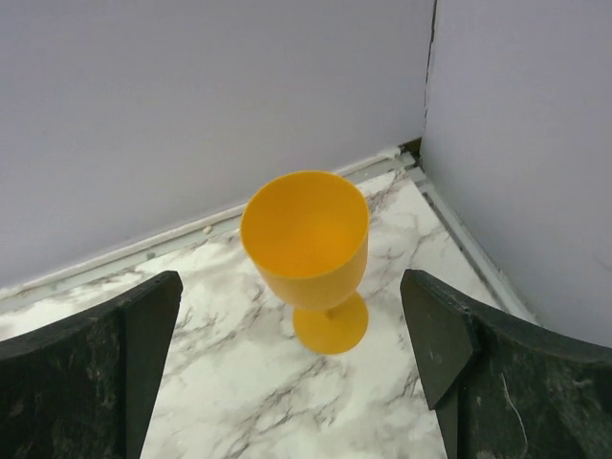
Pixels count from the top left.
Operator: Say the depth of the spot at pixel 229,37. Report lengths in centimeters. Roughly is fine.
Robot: approximately 32 centimeters
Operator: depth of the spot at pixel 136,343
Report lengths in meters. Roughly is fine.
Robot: approximately 0.11 meters
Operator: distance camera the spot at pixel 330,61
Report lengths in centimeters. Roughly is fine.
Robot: approximately 37 centimeters
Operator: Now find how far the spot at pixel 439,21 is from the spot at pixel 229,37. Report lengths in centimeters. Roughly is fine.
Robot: approximately 21 centimeters
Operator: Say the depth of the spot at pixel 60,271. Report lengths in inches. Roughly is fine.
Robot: approximately 18 inches
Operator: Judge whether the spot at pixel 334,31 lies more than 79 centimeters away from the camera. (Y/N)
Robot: N
